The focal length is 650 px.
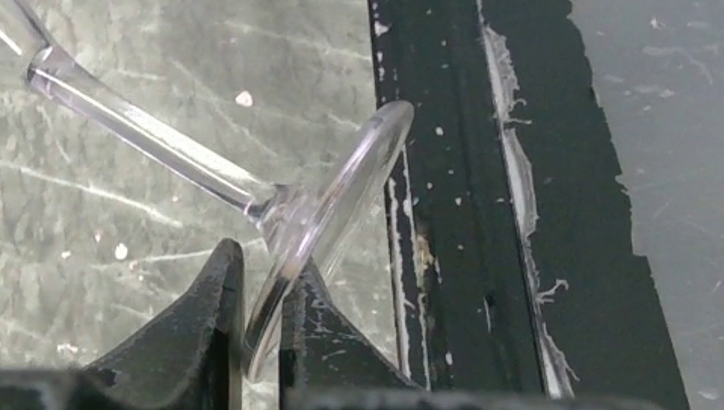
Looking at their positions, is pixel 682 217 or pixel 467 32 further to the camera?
pixel 467 32

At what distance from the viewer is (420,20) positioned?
377 mm

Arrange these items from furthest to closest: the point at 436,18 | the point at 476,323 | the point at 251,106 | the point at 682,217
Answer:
the point at 436,18 > the point at 251,106 > the point at 682,217 > the point at 476,323

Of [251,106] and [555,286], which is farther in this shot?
[251,106]

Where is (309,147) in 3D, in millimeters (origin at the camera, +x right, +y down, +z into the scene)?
(-29, -30, 343)

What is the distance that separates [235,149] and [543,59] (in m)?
0.173

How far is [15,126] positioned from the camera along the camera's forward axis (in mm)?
349

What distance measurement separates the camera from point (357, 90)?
14.11 inches

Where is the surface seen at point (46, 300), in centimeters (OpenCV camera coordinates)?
(-15.5, 4.7, 30.6)

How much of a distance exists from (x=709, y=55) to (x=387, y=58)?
17.0 cm

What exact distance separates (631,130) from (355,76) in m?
0.144

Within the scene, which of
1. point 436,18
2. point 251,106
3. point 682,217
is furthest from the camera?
point 436,18

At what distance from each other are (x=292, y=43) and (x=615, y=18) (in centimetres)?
18.1

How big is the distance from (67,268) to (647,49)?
326 millimetres

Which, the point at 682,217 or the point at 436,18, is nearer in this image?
the point at 682,217

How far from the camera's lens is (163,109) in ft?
1.159

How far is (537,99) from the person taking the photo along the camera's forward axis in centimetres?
35.0

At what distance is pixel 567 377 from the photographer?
0.288 meters

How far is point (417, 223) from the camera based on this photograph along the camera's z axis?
323 millimetres

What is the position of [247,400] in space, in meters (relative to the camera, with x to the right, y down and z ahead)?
(-0.019, 0.031, 0.104)

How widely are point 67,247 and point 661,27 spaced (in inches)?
13.31

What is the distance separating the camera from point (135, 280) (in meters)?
0.311

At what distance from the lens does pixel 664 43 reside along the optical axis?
36.6 cm
